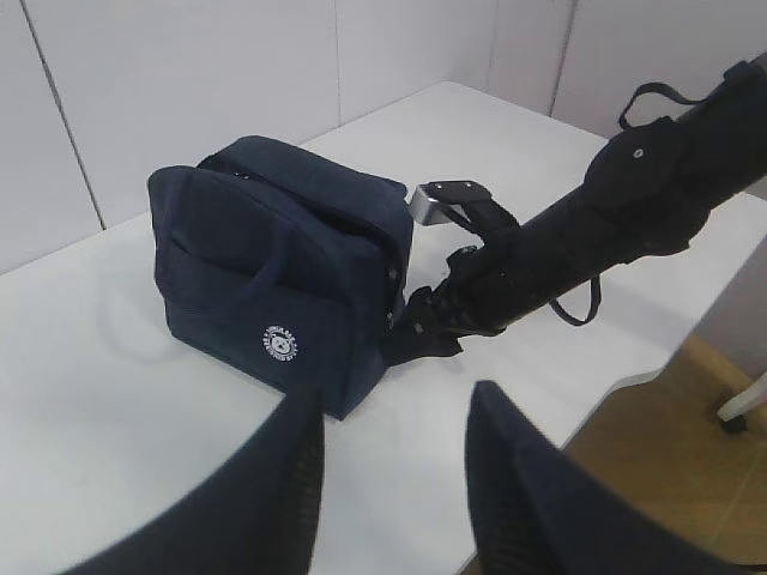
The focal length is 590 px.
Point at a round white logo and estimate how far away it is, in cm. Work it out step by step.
Position in the image: (278, 340)
Edge pixels: (266, 329), (294, 356)
Size in the image = sqrt((294 - 266)^2 + (356 - 329)^2) = 39 px
Real size: about 3.2 cm
Depth = focal length * real size / size in the image = 590 * 3.2 / 39 = 48.4 cm
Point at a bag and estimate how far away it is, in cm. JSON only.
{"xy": [283, 244], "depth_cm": 43.0}
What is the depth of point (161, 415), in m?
0.528
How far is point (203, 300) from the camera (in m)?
0.502
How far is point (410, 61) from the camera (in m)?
0.982
